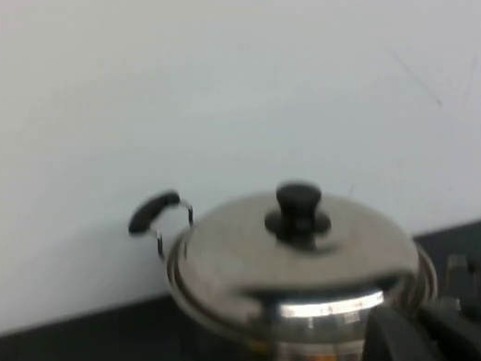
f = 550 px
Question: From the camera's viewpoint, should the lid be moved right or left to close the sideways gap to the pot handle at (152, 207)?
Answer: left

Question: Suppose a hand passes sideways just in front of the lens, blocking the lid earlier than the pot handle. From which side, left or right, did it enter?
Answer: right

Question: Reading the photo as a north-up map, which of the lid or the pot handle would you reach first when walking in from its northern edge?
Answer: the pot handle

